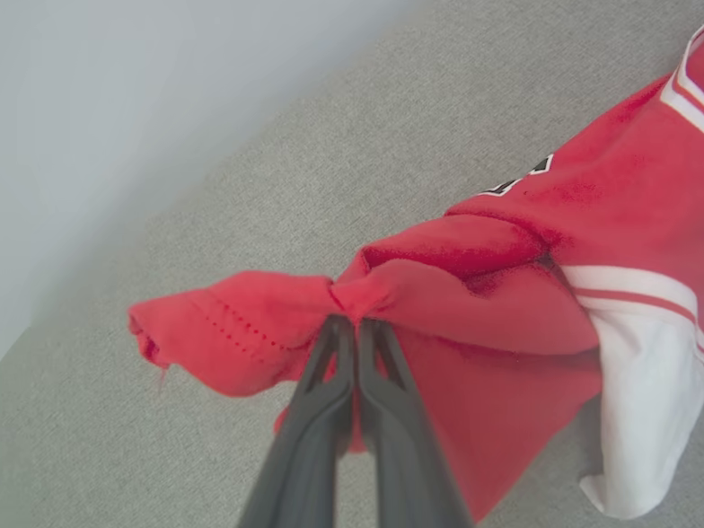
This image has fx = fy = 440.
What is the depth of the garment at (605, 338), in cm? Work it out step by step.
Physical size ≈ 15.2 cm
Opposite edges: (525, 176), (673, 473)
Apparent size = √((673 - 525)² + (473 - 176)²) = 332 px
Distance from the camera = focal length × physical size / apparent size = 440 × 15.2 / 332 = 20.1 cm
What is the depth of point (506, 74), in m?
0.31
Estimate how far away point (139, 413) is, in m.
0.33
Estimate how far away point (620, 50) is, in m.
0.29
